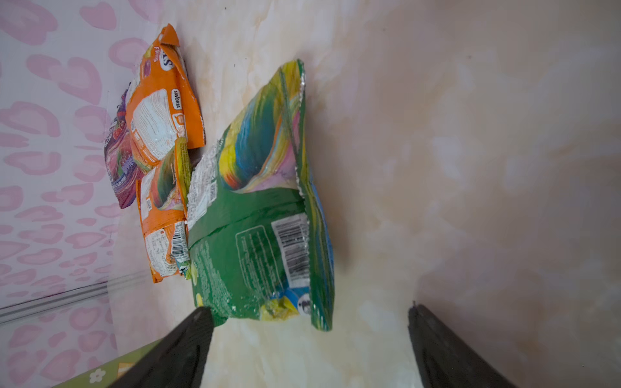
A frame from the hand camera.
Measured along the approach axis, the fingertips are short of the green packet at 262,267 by 22 millimetres.
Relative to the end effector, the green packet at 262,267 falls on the left.
